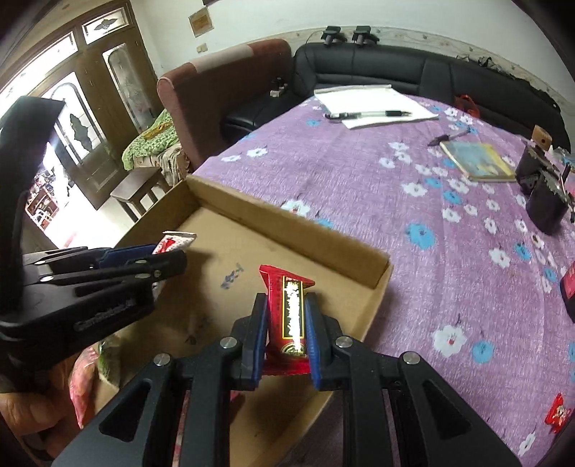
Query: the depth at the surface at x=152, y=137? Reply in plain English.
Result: I'd say 164cm.
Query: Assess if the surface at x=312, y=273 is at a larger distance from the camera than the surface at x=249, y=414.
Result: yes
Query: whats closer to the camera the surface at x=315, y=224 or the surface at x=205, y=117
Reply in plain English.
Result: The surface at x=315, y=224 sits closer.
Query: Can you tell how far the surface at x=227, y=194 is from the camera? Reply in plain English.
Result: Somewhere near 17cm.
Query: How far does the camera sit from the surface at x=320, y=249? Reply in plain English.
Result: It's about 14cm away.
